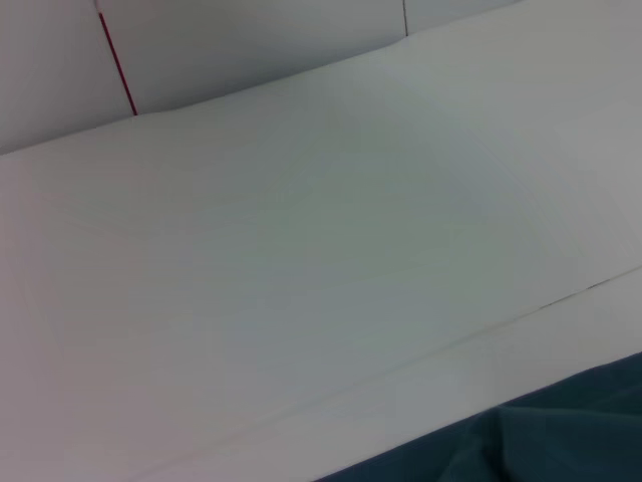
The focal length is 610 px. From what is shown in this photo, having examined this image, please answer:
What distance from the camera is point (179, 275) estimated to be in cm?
45.0

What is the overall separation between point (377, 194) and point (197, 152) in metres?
0.24

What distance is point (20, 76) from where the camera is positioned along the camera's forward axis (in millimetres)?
734

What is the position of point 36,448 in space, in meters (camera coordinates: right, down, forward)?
(-0.148, 0.108, 0.328)

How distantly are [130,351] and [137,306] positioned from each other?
0.05 meters

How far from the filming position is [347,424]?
301 millimetres

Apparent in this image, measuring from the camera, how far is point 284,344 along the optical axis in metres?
0.36

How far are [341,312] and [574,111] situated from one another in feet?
1.09

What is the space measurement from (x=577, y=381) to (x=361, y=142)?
35.4 centimetres

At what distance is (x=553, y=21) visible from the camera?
0.82 metres

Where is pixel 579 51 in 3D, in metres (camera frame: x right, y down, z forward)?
(0.300, -0.220, 0.701)

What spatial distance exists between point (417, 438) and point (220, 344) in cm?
13.9

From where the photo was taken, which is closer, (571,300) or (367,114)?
(571,300)

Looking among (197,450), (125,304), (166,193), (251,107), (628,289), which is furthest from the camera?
(251,107)

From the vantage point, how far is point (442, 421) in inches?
11.50

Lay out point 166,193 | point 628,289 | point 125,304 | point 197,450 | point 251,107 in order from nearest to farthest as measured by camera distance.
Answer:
1. point 197,450
2. point 628,289
3. point 125,304
4. point 166,193
5. point 251,107

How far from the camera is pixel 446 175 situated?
0.51 meters

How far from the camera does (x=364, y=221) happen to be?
0.47 metres

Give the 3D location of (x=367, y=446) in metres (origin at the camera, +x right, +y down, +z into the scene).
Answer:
(0.025, 0.094, 0.288)

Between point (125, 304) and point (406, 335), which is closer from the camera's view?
point (406, 335)

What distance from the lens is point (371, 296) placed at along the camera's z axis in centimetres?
38.5

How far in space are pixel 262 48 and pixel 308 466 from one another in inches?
25.60
